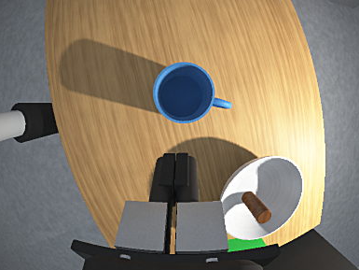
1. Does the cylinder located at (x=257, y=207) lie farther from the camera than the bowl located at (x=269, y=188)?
nope
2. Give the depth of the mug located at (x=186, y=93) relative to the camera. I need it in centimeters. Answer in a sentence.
From the viewpoint of this photo, the mug located at (x=186, y=93) is 30.1 cm away.
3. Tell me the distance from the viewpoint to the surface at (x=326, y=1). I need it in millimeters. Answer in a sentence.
From the viewpoint of this photo, the surface at (x=326, y=1) is 895 mm away.
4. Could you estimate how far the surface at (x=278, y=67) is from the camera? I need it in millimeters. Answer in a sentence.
From the viewpoint of this photo, the surface at (x=278, y=67) is 301 mm away.
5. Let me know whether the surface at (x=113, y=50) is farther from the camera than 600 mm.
nope
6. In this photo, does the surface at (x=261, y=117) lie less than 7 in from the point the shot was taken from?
nope
